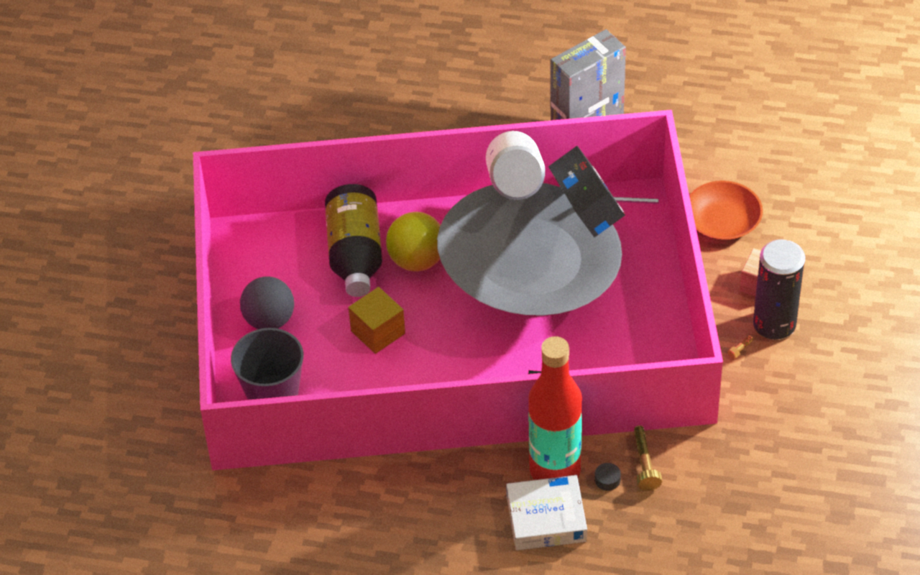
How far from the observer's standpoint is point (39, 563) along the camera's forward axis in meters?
2.751

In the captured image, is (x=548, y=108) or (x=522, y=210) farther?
(x=548, y=108)

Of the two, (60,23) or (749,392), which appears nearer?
(749,392)

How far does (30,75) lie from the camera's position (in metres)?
3.249

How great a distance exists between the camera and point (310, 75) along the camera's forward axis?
3.232 meters

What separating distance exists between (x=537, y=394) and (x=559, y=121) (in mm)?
458

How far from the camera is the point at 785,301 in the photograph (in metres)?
2.861

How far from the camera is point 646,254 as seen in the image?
301.1cm

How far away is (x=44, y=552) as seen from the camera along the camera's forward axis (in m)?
2.761

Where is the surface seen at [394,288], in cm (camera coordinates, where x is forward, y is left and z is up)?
(298.9, 8.1, -0.1)

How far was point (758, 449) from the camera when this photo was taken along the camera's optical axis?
282.1cm

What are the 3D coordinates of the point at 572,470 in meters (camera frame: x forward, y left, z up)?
(2.777, -0.130, -0.212)

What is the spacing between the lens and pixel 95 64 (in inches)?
128.26

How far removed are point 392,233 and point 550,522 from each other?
44.7 cm

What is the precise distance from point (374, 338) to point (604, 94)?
439mm

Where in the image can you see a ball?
(267, 302)

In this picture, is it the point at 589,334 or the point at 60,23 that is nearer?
the point at 589,334

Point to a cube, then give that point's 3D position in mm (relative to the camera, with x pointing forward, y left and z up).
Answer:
[376,320], at (2897, 100, -39)

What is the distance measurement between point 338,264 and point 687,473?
0.506m
